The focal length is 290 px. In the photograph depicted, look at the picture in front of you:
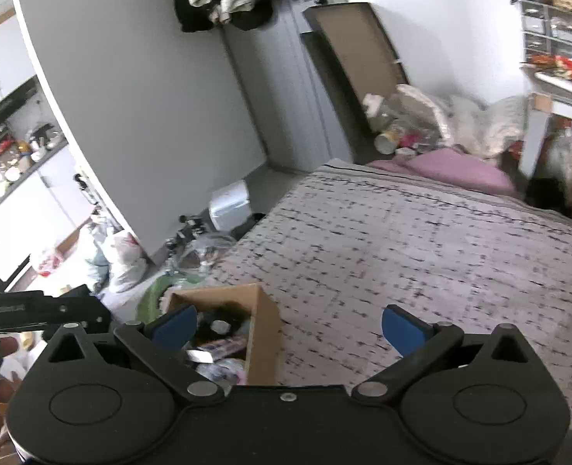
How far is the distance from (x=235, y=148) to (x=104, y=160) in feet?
2.453

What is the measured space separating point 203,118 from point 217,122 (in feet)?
0.295

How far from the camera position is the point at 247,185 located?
1.702m

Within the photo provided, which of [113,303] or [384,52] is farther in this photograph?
[113,303]

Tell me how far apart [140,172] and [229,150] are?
1.728 ft

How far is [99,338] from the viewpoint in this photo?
71 millimetres

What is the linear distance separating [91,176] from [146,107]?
1.341 ft

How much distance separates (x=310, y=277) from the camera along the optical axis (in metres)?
0.489

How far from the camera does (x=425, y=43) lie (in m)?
0.730

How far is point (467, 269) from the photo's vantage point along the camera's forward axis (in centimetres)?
38.7

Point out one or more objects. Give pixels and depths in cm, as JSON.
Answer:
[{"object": "cover", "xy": [416, 252], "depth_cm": 44.7}, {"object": "box", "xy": [265, 329], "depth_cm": 36.4}]

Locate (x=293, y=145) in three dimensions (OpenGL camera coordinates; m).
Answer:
(0.043, 0.475, -1.540)

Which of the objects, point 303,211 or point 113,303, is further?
point 113,303

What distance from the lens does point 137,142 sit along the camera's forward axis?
3.829 ft

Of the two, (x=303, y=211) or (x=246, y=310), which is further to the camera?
(x=303, y=211)

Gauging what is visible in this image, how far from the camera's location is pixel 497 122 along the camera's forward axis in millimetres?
531

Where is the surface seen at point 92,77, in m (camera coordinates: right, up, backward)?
(-0.828, 0.666, -0.898)

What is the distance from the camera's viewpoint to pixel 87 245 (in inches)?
51.72
